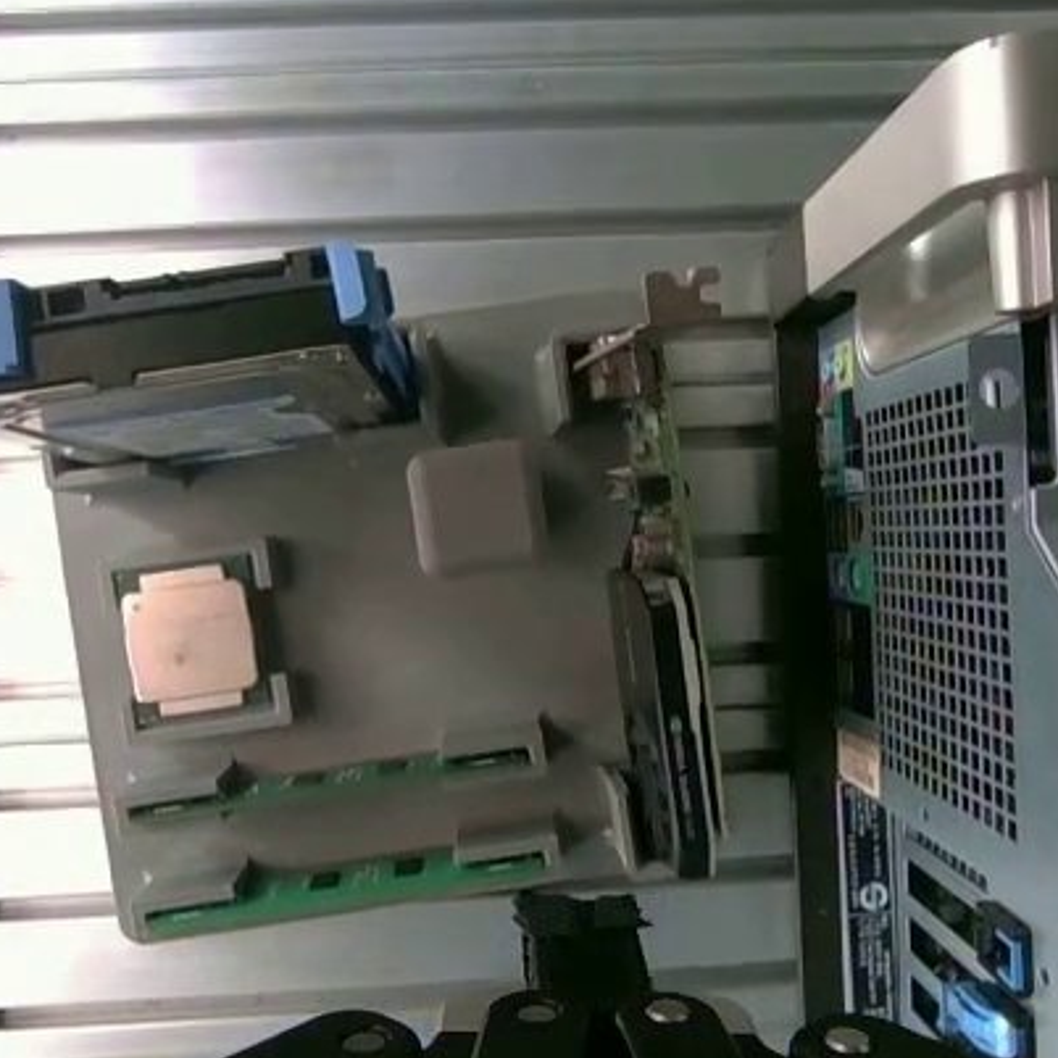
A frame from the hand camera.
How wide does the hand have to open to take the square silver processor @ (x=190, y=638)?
I'd estimate 0.042 m.
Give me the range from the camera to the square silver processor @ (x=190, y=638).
About 0.353 m.
